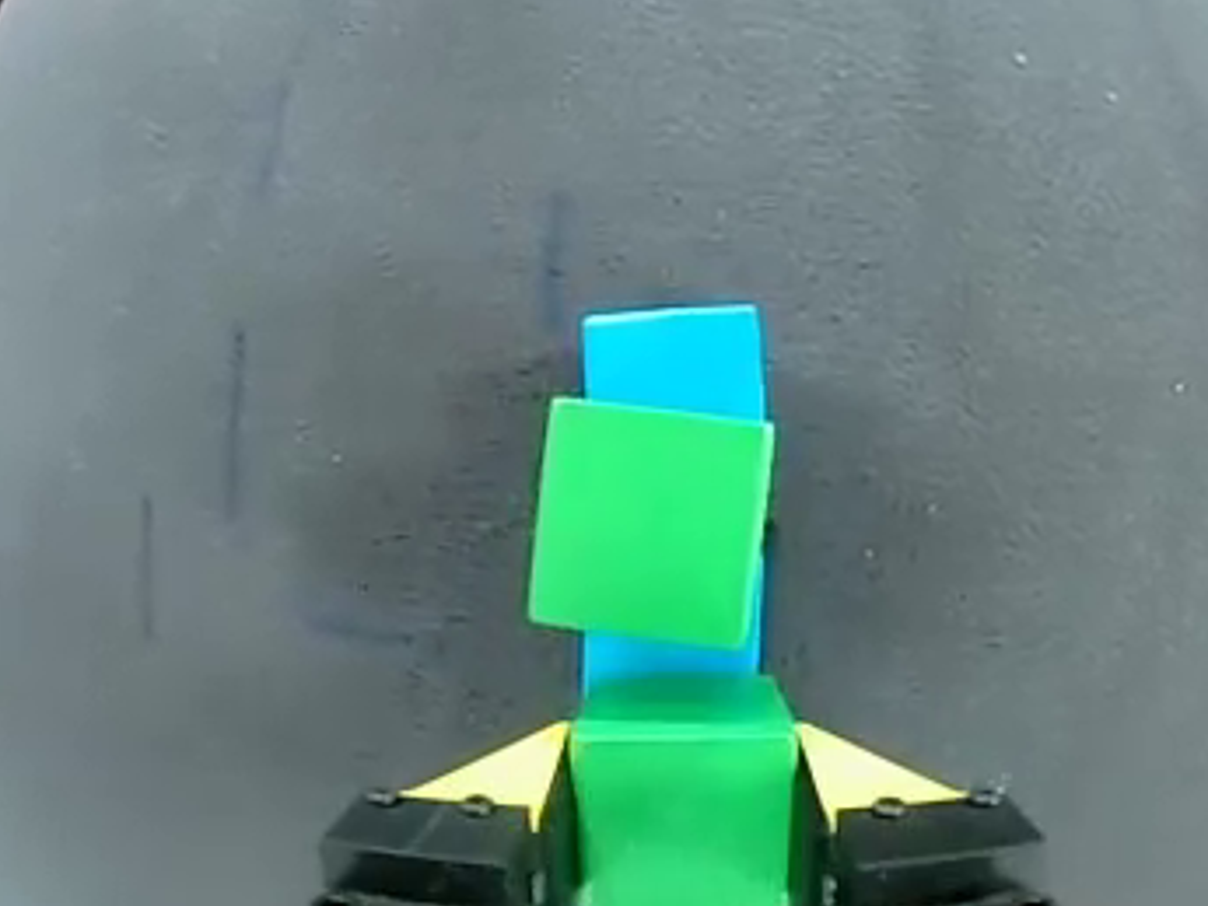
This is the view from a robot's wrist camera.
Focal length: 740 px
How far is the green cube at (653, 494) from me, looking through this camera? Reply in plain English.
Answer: The depth is 96 millimeters.
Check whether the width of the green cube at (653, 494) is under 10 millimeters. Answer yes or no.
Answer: no
